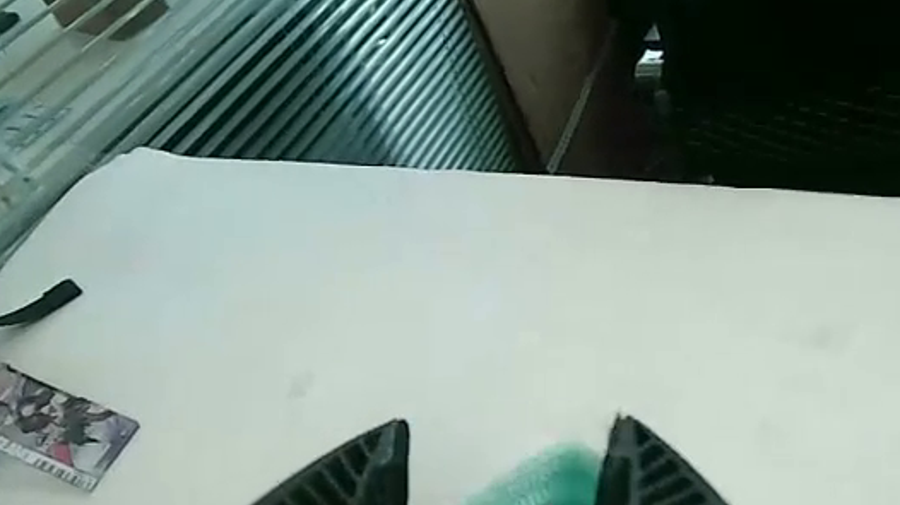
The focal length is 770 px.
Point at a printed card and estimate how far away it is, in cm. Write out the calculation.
Pixel: (41, 423)
Edge pixels: (25, 461), (57, 390)
Span in the image = sqrt((57 - 25)^2 + (461 - 390)^2) = 78 px
True span ≈ 4.8 cm
Distance = focal length * true span / span in the image = 770 * 4.8 / 78 = 47.4 cm
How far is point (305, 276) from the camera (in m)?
0.542
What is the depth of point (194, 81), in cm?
88.2
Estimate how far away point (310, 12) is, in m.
1.014
